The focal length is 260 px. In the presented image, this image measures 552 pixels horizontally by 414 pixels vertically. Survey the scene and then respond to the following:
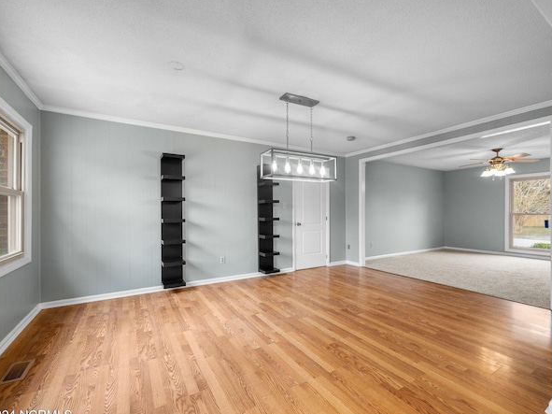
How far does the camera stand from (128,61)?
2.44m

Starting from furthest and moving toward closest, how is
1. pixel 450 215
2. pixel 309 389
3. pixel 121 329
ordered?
pixel 450 215
pixel 121 329
pixel 309 389

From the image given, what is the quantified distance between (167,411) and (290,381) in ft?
2.67

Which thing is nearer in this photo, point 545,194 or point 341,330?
point 341,330

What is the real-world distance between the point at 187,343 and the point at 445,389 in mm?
2109

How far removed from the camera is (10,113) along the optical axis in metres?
2.58

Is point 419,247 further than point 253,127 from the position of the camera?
Yes

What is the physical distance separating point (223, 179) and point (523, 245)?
8169mm

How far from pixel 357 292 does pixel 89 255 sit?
12.8 feet

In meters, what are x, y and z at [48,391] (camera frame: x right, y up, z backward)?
(-1.57, -1.27, -1.79)

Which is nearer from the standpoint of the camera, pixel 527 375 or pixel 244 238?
pixel 527 375

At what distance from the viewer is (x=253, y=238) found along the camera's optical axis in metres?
4.97

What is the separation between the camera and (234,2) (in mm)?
1766

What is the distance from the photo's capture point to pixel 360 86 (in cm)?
290

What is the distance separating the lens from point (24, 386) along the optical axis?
1.84 m

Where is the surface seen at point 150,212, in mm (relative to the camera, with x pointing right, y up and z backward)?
(-1932, -91, -4061)

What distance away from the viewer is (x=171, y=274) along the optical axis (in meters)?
4.19

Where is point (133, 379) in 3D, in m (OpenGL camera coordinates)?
(-1.05, -1.27, -1.91)

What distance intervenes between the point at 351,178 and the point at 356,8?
4.55 m

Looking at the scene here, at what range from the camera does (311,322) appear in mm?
2886

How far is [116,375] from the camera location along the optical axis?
1.97 m

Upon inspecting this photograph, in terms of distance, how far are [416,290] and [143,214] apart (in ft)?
14.4

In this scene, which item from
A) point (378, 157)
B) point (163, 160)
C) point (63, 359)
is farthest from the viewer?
point (378, 157)
